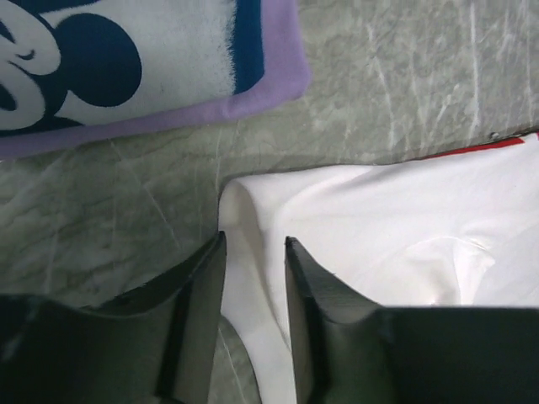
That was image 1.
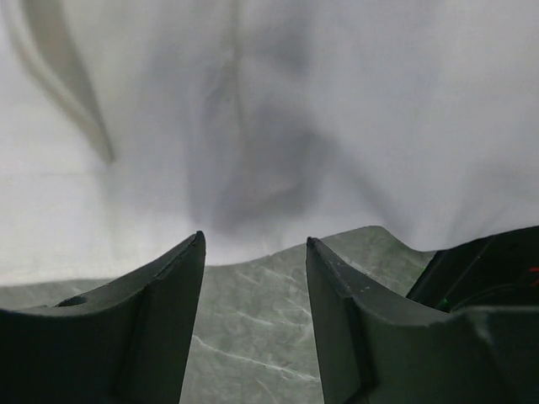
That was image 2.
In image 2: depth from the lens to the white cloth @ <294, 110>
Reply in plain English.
I'd estimate 13.8 cm.
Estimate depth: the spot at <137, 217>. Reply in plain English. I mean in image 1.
That's 15.1 cm.
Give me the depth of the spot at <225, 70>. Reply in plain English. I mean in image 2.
It's roughly 12.7 cm from the lens.
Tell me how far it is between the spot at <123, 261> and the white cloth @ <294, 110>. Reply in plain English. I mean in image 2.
Straight line: 12.4 cm.
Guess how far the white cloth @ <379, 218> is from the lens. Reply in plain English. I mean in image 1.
Its depth is about 23.2 cm.
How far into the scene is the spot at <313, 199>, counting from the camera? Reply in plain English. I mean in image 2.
16.4 cm, roughly.
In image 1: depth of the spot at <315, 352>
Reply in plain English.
Around 6.3 cm.
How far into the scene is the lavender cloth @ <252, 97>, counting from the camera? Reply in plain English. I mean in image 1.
Somewhere near 15.8 cm.
